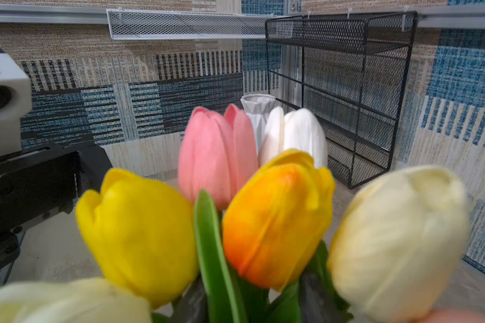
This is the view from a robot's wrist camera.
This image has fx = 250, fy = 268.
The gripper is over the tall white tulip near (293,130) and must go to the pink tulip near (217,167). Which way across the image should it move, right or left?

left

Exchanging the pink tulip near (217,167) with the tall white tulip near (293,130), does the pink tulip near (217,167) travel toward the image's left or right side?

right

